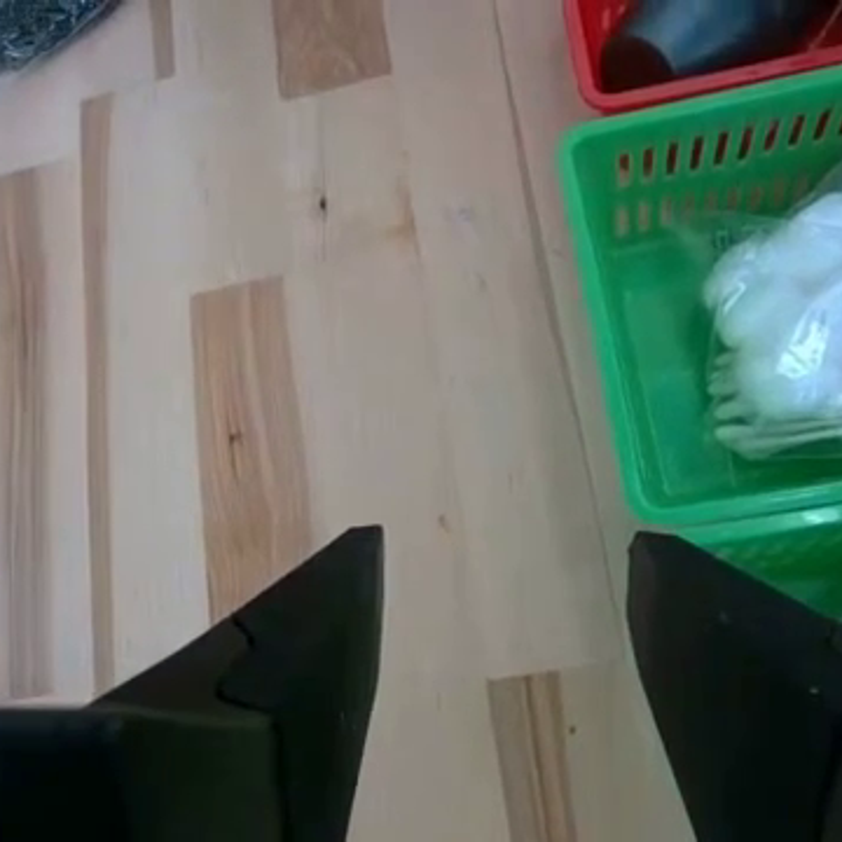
### how far is the green basket at x=730, y=150 off the gripper line vertically in the hand cam
You need 5.3 centimeters up.

### Question for the scene: gripper goes 8 centimeters ahead in its facing direction — is the green basket at x=730, y=150 still beyond it? (yes/no)
Yes.

### Tell me the sideways distance I'd have to cover to line up with the green basket at x=730, y=150.
Something like 7.7 centimeters to the right.

